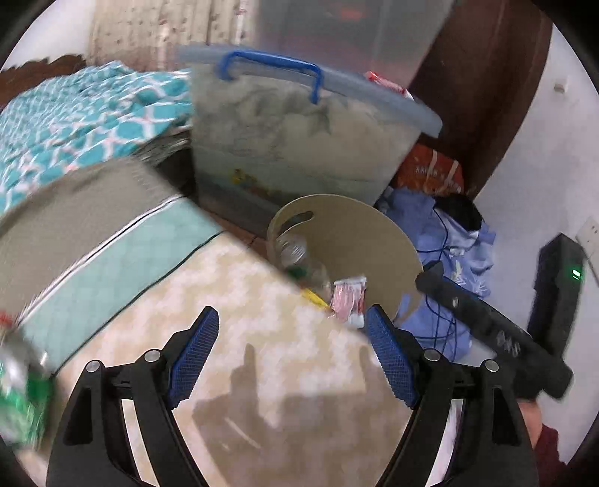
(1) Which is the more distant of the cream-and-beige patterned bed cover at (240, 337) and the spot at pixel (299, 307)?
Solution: The spot at pixel (299, 307)
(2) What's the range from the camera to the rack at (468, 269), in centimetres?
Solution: Not found
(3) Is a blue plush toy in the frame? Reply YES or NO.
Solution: NO
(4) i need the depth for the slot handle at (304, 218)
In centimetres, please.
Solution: 34.5 centimeters
